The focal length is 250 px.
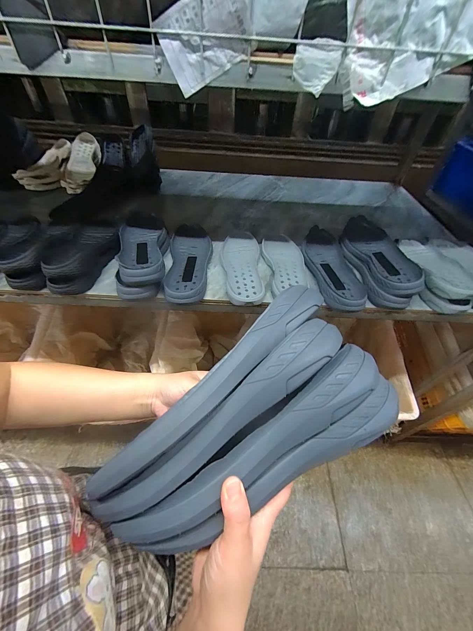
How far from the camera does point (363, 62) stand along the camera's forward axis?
0.354 m

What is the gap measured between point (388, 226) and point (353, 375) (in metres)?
0.801

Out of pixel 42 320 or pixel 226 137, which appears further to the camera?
pixel 226 137

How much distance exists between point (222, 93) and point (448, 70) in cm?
192.5

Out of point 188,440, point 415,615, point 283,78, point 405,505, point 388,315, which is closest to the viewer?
point 188,440

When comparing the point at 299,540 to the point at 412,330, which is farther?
the point at 412,330

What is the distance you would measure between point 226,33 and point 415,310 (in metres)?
0.625

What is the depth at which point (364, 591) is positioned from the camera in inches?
36.31

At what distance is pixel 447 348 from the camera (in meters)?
1.085

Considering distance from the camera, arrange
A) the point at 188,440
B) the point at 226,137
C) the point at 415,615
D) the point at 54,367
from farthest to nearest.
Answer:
the point at 226,137 → the point at 415,615 → the point at 54,367 → the point at 188,440

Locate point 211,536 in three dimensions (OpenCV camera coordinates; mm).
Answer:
(-21, 189, 211)

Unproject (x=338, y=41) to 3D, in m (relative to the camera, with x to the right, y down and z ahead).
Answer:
(0.141, -0.378, 0.340)

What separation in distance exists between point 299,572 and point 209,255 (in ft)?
4.013

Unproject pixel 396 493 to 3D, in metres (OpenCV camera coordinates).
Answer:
(0.742, 0.821, 1.139)

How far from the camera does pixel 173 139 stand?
2.117 metres

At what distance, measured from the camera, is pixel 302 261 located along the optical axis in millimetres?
659

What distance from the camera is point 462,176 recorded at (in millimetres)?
1027

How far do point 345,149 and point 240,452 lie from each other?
96.02 inches

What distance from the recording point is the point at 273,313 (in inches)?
10.06

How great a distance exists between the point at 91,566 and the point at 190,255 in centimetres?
59.4

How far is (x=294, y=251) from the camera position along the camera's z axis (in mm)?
686

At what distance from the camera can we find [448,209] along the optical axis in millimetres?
1106

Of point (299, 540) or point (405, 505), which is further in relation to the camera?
point (405, 505)
